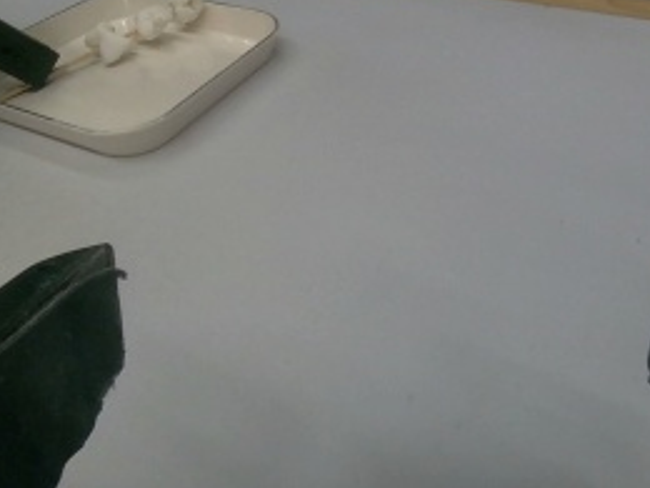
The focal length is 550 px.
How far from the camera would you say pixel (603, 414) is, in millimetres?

Approximately 163 millimetres.

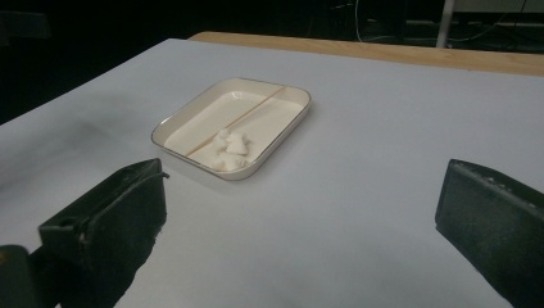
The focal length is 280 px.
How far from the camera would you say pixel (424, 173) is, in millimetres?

Approximately 231 millimetres.

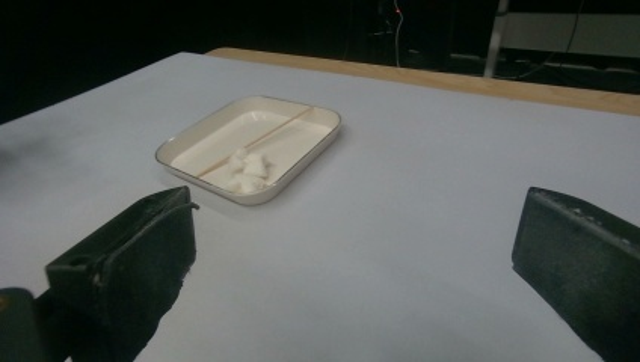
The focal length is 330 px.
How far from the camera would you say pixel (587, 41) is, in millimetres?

Approximately 1324 millimetres.

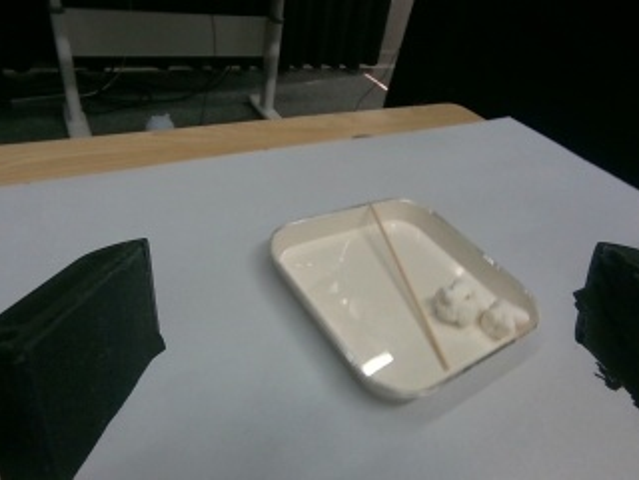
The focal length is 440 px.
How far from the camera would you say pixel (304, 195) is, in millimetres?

Approximately 379 millimetres.

